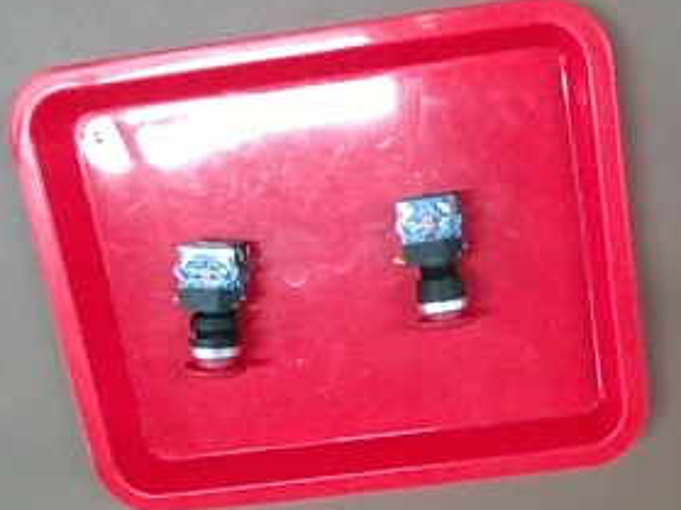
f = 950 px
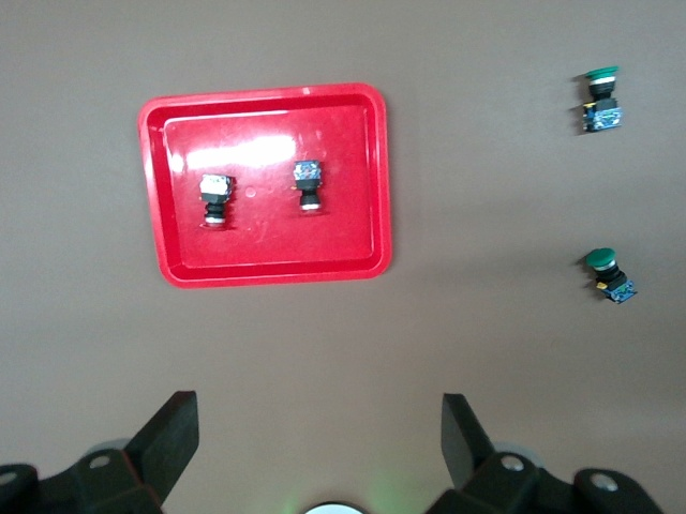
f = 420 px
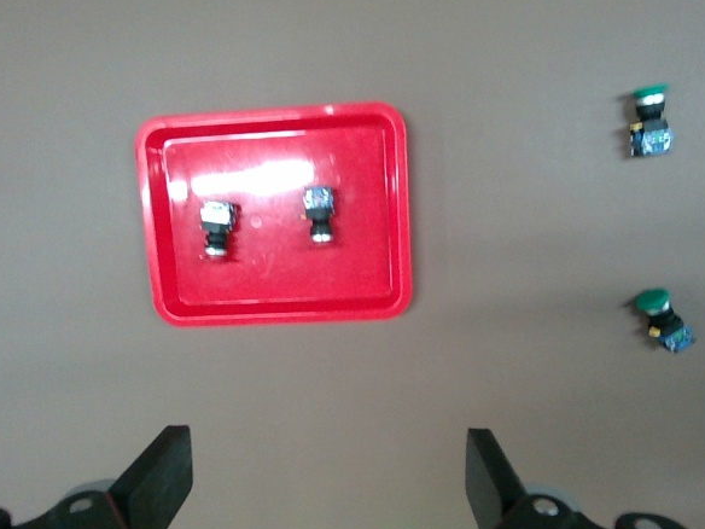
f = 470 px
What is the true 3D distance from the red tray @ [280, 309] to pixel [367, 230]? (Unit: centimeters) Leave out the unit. 15.2
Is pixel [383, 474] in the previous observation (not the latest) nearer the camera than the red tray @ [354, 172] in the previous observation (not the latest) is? no
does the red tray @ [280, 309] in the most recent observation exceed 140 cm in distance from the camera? no
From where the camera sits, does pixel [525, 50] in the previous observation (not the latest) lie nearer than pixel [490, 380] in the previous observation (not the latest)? yes
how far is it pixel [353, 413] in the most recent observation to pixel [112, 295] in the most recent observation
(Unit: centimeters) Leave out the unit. 36.4
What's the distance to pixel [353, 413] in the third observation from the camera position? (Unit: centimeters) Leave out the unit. 63.8
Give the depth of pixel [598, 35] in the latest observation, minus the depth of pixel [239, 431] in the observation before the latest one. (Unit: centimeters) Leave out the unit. -11.7
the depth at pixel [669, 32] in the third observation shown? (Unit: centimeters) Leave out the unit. 55.6
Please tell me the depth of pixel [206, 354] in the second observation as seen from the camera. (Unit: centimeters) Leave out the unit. 65.0
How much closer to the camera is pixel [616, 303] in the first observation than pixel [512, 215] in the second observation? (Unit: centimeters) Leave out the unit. 8.7
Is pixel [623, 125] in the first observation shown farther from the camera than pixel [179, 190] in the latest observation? no
